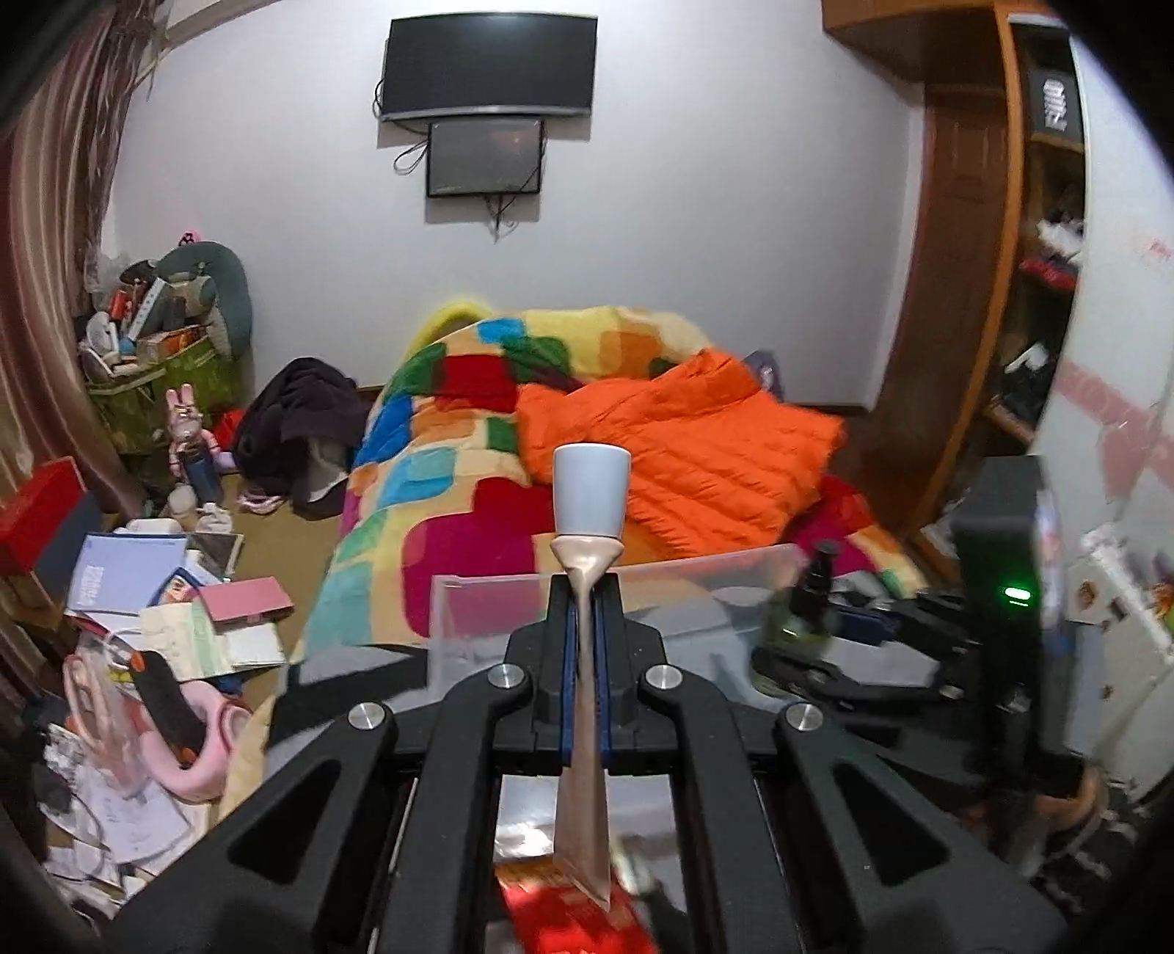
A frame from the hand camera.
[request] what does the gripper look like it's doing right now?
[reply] it's holding a tube with a pale cap above a clear plastic bin, seemingly picking it up or putting it away.
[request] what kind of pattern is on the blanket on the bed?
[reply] it has a patchwork of rounded blocks in lots of bright colours.
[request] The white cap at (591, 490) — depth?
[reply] 12.2 cm.
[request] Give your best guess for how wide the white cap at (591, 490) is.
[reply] 2.1 cm.
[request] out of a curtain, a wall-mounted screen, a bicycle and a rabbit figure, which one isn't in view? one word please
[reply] bicycle
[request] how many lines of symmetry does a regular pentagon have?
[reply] a regular pentagon has five lines of symmetry.
